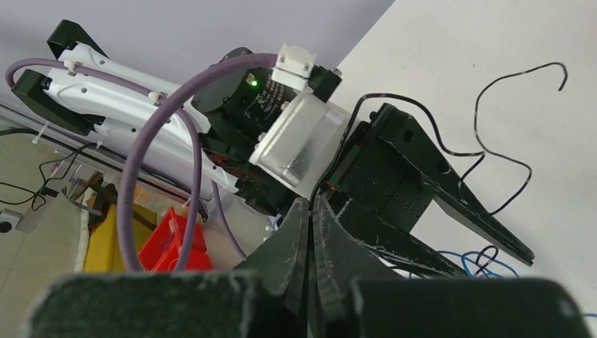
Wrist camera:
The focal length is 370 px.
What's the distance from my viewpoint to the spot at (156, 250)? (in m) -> approximately 0.81 m
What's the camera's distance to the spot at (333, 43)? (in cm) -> approximately 80 cm
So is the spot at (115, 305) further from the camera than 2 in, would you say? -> no
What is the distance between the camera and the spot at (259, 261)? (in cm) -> approximately 8 cm
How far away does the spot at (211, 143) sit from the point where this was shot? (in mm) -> approximately 322 mm
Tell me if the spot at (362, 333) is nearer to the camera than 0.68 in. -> no
